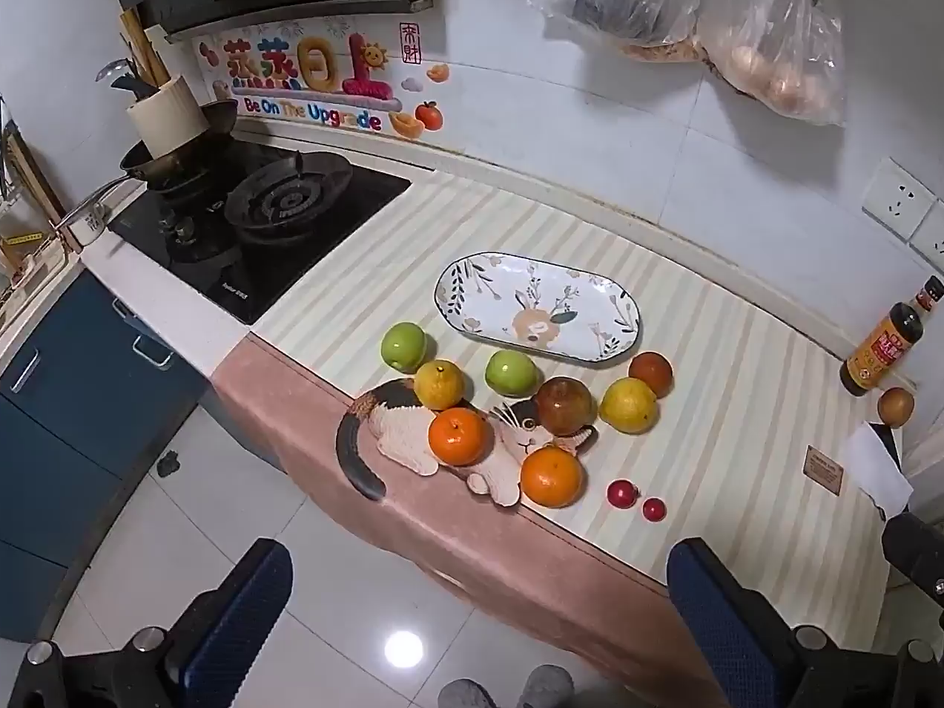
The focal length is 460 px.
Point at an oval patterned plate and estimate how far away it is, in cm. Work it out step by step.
Pixel: (497, 297)
Edge pixels: (436, 285), (638, 327)
Apparent size = sqrt((638 - 436)**2 + (327 - 285)**2) = 206 px
Real size ~ 27.7 cm
Depth = focal length * real size / apparent size = 460 * 27.7 / 206 = 61.9 cm
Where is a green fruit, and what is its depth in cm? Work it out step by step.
Pixel: (403, 347)
Edge pixels: (392, 367), (417, 325)
Apparent size = sqrt((417 - 392)**2 + (367 - 325)**2) = 49 px
Real size ~ 5.8 cm
Depth = focal length * real size / apparent size = 460 * 5.8 / 49 = 54.4 cm
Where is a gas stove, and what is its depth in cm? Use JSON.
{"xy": [246, 226], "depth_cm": 66.2}
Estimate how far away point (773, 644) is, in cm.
6.5
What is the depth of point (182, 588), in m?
1.115
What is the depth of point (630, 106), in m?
0.506
